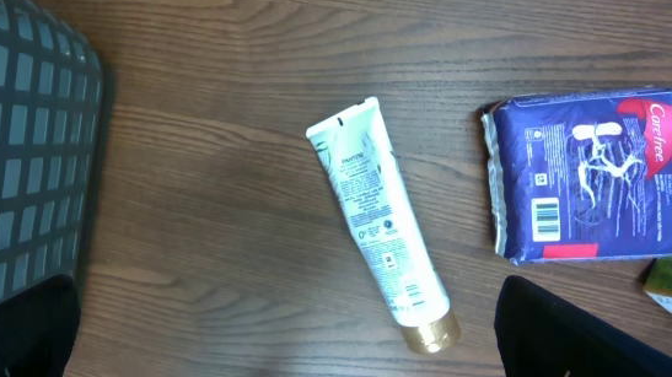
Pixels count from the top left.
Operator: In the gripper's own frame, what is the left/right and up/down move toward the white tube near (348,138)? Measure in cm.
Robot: 5.9 centimetres right, then 6.6 centimetres down
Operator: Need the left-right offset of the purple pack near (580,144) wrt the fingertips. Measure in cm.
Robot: 22.1 centimetres right
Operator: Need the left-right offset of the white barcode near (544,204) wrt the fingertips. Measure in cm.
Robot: 19.9 centimetres right
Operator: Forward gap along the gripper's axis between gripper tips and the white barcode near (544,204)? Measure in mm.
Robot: 182 millimetres
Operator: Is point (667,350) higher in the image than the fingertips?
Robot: no
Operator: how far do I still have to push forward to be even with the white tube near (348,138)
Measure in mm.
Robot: 249 millimetres
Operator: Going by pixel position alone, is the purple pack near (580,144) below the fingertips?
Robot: no
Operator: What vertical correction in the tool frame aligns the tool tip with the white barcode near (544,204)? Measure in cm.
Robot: 9.1 centimetres down
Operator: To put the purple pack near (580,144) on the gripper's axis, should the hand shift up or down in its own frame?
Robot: down
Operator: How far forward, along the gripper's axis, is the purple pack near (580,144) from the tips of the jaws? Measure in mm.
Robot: 195 millimetres
